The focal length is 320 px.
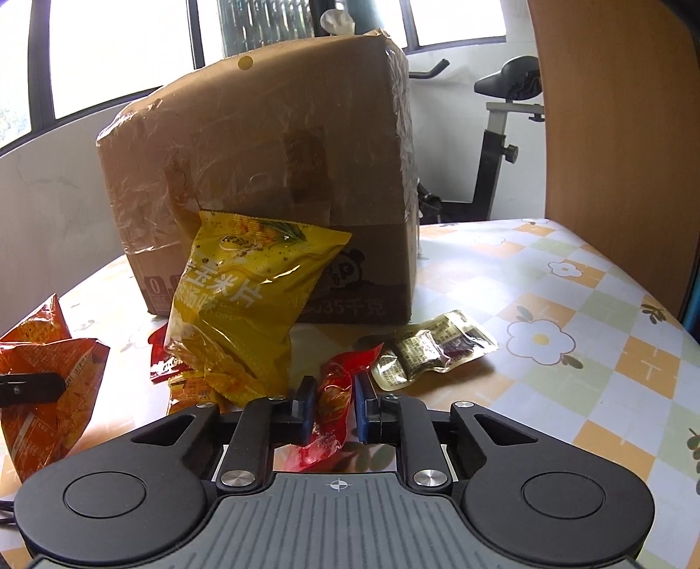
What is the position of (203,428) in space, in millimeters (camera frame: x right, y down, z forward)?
(-34, 32, 76)

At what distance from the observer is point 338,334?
25.7cm

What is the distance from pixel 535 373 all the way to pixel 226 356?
19.4 centimetres

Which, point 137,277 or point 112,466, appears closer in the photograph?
point 112,466

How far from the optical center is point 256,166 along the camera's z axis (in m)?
0.21

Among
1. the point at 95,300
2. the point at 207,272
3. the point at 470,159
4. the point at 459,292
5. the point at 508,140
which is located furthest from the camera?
the point at 470,159

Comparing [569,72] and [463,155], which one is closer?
[569,72]

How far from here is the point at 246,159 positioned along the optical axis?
21.1cm

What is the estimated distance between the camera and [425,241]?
41.2cm

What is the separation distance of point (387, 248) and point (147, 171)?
0.707 feet

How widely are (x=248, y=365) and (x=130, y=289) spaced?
386 mm

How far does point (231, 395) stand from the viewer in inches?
7.36

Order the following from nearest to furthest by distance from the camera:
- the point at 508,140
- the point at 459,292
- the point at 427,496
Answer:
the point at 427,496, the point at 459,292, the point at 508,140

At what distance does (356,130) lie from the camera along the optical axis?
187 millimetres

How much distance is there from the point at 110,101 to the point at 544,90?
145.8cm

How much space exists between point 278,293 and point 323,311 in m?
0.08

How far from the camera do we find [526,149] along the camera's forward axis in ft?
2.90

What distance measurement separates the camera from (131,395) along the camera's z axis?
0.23 meters

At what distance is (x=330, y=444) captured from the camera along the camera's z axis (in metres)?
0.12

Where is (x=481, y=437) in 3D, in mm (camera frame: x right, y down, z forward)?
(35, 32, 68)

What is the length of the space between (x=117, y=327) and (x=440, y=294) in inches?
14.53

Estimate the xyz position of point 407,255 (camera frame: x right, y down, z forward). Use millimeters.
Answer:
(52, -35, 229)

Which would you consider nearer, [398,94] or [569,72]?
[398,94]
